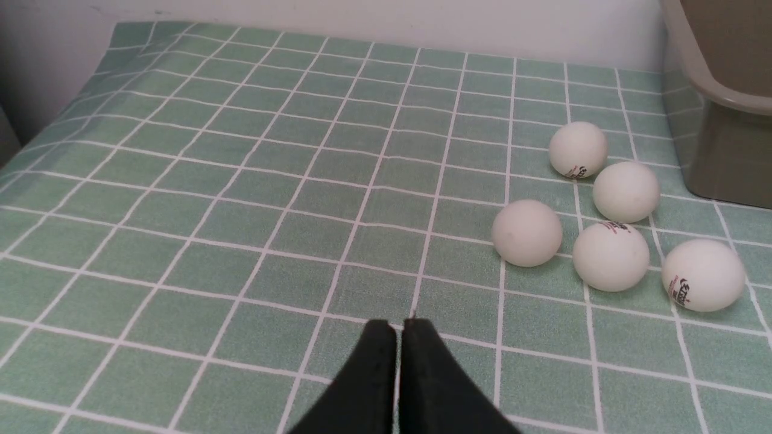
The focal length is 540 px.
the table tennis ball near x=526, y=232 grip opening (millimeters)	40
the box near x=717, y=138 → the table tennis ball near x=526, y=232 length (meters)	0.143
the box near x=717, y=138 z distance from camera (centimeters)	34.1
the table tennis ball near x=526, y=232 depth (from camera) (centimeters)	30.9
